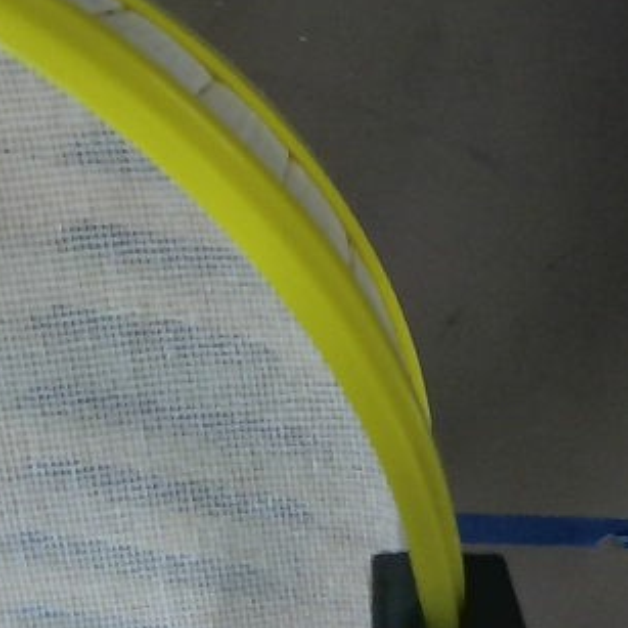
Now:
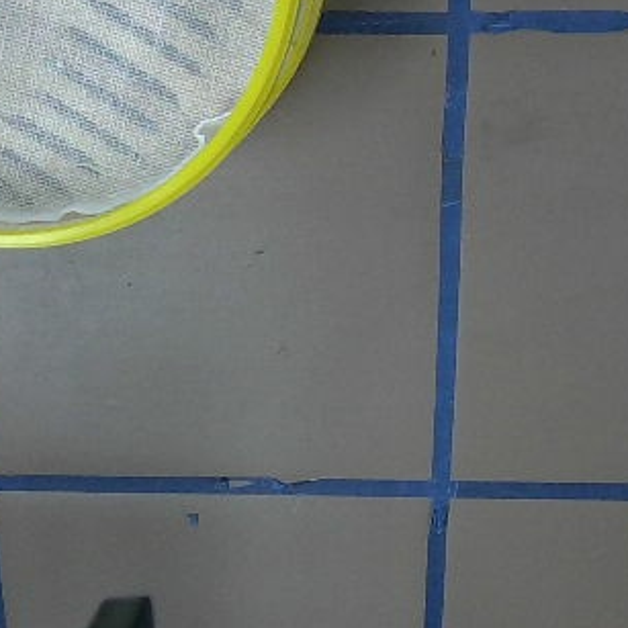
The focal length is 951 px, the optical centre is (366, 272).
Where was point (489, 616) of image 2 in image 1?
out of view
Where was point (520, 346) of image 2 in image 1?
out of view
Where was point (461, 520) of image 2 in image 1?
out of view
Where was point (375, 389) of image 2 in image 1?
out of view
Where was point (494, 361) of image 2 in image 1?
out of view
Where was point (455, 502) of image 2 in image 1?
out of view
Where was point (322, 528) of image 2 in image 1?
out of view
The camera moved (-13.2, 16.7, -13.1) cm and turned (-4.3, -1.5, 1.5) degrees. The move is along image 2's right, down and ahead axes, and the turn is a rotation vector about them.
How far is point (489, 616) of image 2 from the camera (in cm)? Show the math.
Match in image 1: out of view, so can't triangulate
Estimated depth ≈ 51.7 cm
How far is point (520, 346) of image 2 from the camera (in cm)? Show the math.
Match in image 1: out of view, so can't triangulate
Estimated depth ≈ 47.2 cm
